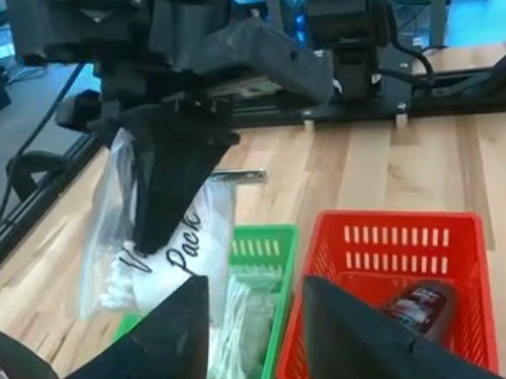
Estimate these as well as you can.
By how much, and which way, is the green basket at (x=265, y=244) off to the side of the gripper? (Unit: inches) right by 1.0 inches
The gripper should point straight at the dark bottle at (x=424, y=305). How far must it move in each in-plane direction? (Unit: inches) right by 4.8 inches, then down by 4.1 inches
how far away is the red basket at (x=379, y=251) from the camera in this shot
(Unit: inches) 14.2 inches
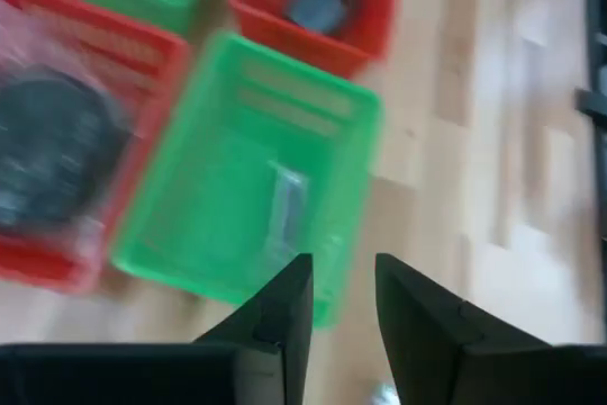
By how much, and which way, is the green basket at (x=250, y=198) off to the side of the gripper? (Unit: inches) left by 2.2 inches
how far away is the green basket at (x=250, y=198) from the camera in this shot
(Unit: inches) 10.1 inches
